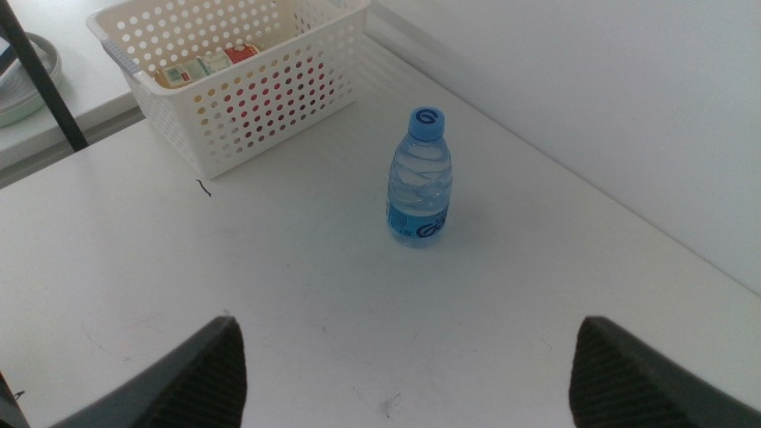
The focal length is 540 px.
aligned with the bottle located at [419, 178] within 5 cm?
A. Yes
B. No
B. No
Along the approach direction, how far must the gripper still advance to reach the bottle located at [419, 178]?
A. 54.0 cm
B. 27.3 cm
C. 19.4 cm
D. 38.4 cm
D. 38.4 cm
